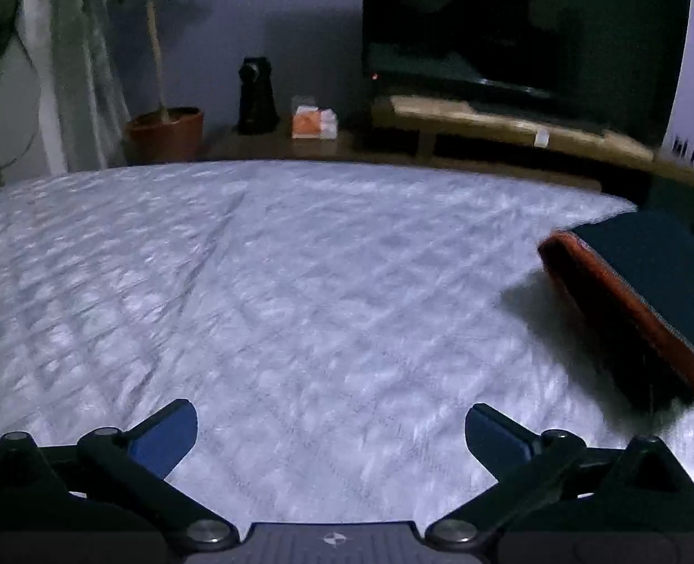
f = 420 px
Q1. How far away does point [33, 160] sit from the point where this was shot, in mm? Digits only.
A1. 1018

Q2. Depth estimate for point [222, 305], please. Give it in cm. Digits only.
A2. 36.3

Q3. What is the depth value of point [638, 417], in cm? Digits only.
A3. 26.6

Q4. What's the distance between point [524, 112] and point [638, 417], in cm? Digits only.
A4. 101.4

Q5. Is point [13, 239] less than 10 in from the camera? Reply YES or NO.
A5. NO

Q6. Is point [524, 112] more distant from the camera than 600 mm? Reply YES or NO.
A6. YES

